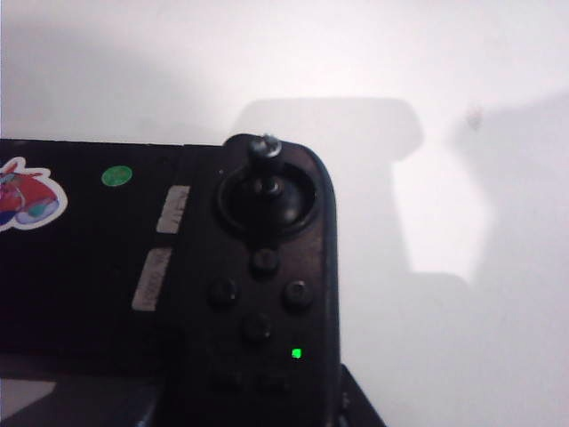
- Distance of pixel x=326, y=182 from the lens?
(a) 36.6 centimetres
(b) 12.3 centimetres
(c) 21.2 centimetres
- b
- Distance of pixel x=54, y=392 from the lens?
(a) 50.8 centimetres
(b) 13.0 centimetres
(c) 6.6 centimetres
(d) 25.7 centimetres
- b
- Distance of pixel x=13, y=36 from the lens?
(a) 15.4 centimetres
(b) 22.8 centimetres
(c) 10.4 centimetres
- b
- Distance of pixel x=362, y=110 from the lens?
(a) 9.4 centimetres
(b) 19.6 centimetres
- b
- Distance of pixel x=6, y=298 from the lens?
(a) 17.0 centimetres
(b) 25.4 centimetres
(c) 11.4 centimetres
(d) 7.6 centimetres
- c
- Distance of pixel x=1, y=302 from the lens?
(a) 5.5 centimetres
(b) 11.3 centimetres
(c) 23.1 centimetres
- b
